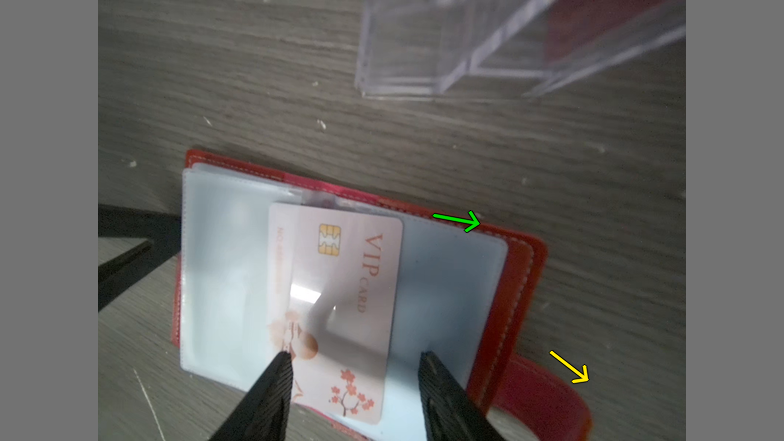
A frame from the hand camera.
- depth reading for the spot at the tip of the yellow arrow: 4 inches
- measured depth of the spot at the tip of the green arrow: 4 inches
